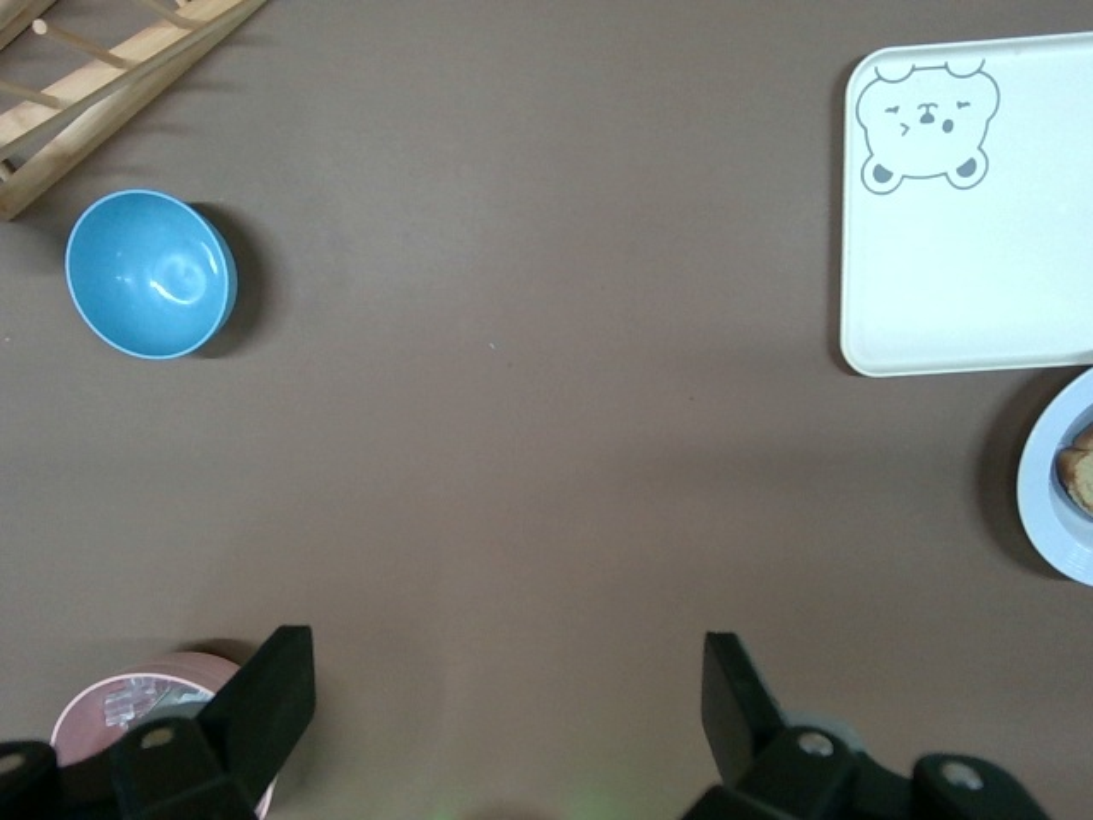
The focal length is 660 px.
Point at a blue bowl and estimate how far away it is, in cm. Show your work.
Position in the image: (149, 269)
Edges: (93, 329), (203, 219)
Span in the image = √((203 − 93)² + (329 − 219)²) = 156 px
True span ≈ 13.2 cm
Distance = focal length × true span / span in the image = 660 × 13.2 / 156 = 55.8 cm
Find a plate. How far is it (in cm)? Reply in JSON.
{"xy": [1061, 530], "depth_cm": 58.4}
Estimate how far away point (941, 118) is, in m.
0.543
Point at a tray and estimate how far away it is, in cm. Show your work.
Position in the image: (969, 135)
Edges: (966, 43), (966, 369)
Span in the image = 369 − 43 = 326 px
True span ≈ 26.7 cm
Distance = focal length × true span / span in the image = 660 × 26.7 / 326 = 54.1 cm
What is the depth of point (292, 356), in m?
0.598
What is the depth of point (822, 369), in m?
0.588
